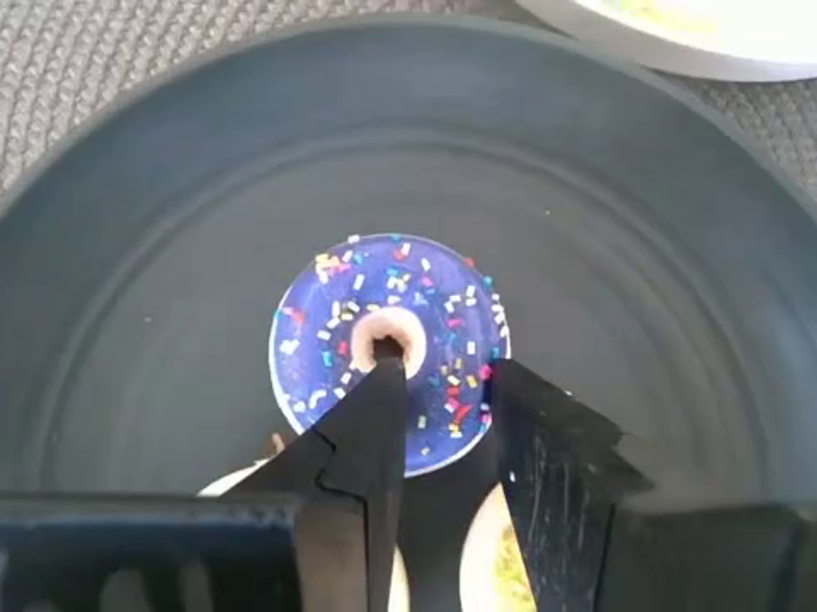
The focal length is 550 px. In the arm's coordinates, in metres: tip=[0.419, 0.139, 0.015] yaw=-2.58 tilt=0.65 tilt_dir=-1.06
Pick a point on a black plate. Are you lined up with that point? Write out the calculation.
Black plate: at (51, 342)
Going straight down, the gripper lands at: (443, 397)
Error right in the image ≈ -0.081 m
Error up in the image ≈ 0.012 m
Image right, in the arm's axes = (cos(yaw), sin(yaw)) = (cos(-2.58), sin(-2.58)) = (-0.846, -0.533)
Image up, in the arm's axes = (-sin(yaw), cos(yaw)) = (0.533, -0.846)
Move = error right · image right + error up · image up = -0.081 · (-0.846, -0.533) + 0.012 · (0.533, -0.846) = (0.075, 0.033) m
Target = tip + move = (0.419, 0.139) + (0.075, 0.033) = (0.494, 0.172) m
Length of the move = √(0.075² + 0.033²) = 0.082 m
Lined up (within 0.02 m)? 0.082 ≥ 0.02, so no
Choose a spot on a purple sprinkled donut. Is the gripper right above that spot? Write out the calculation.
Purple sprinkled donut: at (387, 351)
Going straight down, the gripper lands at: (443, 397)
Error right in the image ≈ -0.011 m
Error up in the image ≈ 0.009 m
Image right, in the arm's axes = (cos(yaw), sin(yaw)) = (cos(-2.58), sin(-2.58)) = (-0.846, -0.533)
Image up, in the arm's axes = (-sin(yaw), cos(yaw)) = (0.533, -0.846)
Move = error right · image right + error up · image up = -0.011 · (-0.846, -0.533) + 0.009 · (0.533, -0.846) = (0.014, -0.002) m
Target = tip + move = (0.419, 0.139) + (0.014, -0.002) = (0.433, 0.137) m
Length of the move = √(0.014² + (-0.002)²) = 0.014 m
Lined up (within 0.02 m)? 0.014 < 0.02, so yes
